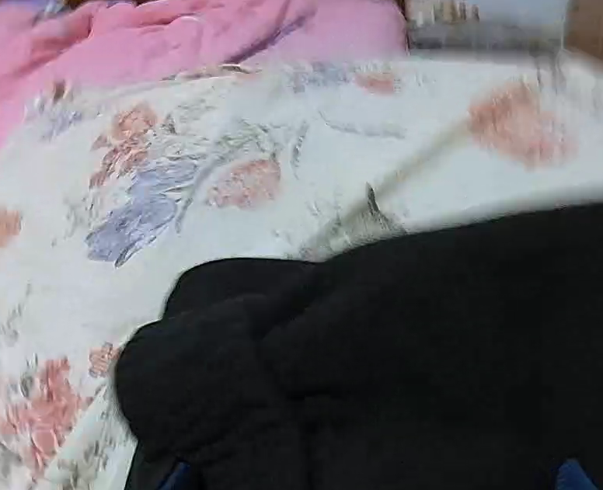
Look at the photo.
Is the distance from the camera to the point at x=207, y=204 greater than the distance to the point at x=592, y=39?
no
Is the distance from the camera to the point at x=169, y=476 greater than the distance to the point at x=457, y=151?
no
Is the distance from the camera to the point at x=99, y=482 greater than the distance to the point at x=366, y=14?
no
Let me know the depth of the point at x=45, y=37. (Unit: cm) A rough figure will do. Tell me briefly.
I'd say 105 cm.
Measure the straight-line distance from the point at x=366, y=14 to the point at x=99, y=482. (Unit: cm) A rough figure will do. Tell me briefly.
It comes to 122 cm.
